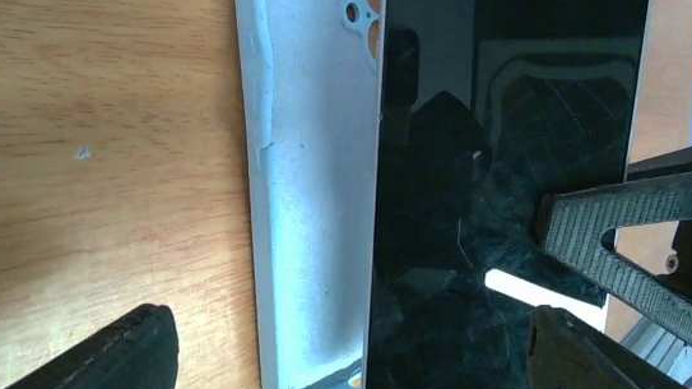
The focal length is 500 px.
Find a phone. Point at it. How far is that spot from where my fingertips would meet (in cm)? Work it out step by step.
Where the fingertips would meet: at (352, 333), depth ≈ 9.5 cm
Phone: at (512, 26), depth ≈ 13.0 cm
Forward = object depth − fingertip depth = 13.0 − 9.5 = 3.5 cm
Right of the fingertips ≈ 4.2 cm
Down from the fingertips ≈ -6.8 cm
Total distance = √(forward² + right² + down²) = √(3.5² + 4.2² + (-6.8)²) = 8.7 cm
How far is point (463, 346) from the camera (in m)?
0.146
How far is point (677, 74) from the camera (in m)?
0.501
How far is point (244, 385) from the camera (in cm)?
14.8
